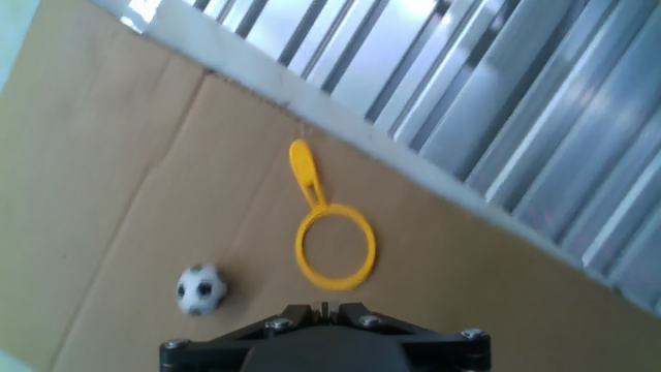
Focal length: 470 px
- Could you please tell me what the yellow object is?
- A ring with a handle
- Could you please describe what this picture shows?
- A gripper is over a brown cardboard-like surface holding a small black and white ball and a yellow ring with a handle, next to a ridged, shiny metallic-looking surface.
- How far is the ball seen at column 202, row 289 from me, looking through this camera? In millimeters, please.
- Maybe 333 mm.
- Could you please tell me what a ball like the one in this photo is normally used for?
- It is normally used for playing games, such as kicking it around.
